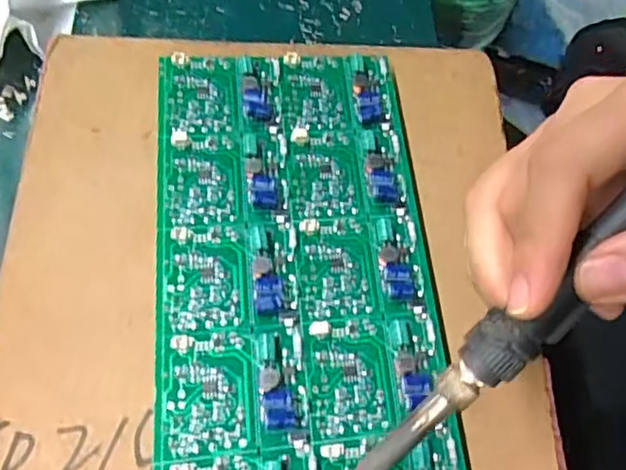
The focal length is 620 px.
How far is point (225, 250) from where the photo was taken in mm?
257

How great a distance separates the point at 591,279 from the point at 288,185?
0.14 metres

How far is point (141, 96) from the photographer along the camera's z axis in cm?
30.3

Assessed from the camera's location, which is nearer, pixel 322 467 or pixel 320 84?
pixel 322 467

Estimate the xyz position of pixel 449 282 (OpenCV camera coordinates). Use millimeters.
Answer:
(60, 21, 263)

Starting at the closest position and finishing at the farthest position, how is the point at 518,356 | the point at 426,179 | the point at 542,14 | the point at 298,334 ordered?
1. the point at 518,356
2. the point at 298,334
3. the point at 426,179
4. the point at 542,14

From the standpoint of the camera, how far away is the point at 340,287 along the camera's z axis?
0.25m

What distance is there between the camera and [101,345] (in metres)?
0.25

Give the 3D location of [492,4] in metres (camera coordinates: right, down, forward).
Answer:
(0.215, -0.271, 0.721)

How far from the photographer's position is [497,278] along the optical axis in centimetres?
19.5

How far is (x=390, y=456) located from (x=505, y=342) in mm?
51

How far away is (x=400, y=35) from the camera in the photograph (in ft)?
1.17

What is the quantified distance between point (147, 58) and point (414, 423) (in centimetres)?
21.7

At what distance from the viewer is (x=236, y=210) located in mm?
265

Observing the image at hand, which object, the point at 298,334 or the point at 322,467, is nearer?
the point at 322,467

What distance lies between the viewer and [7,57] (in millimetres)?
326

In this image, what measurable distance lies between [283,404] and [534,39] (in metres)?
0.76

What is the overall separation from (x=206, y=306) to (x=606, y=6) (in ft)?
2.94

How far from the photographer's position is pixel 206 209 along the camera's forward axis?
26.5 centimetres

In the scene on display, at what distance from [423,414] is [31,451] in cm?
13.8

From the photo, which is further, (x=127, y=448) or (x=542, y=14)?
(x=542, y=14)

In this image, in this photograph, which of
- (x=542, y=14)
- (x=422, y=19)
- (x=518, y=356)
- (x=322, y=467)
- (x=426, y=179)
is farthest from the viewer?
(x=542, y=14)

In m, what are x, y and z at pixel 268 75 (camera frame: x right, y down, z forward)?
(-0.018, -0.074, 0.299)
